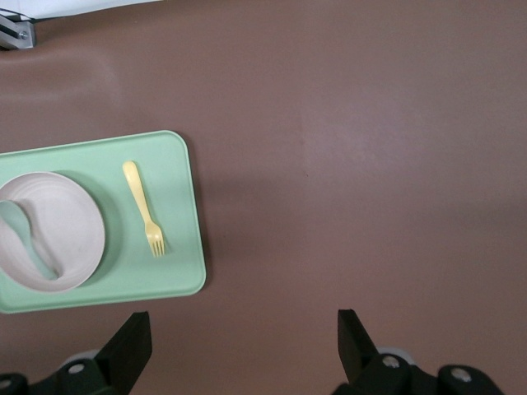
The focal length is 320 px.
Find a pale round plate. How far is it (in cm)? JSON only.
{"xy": [64, 217], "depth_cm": 51.6}
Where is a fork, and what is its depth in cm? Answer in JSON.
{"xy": [154, 234], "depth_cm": 51.2}
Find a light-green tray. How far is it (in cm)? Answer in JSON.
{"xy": [128, 275], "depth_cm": 52.4}
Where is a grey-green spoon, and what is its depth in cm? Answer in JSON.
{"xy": [13, 216], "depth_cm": 50.3}
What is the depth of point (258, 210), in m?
0.503
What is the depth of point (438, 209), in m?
0.485
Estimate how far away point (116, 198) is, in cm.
51.4
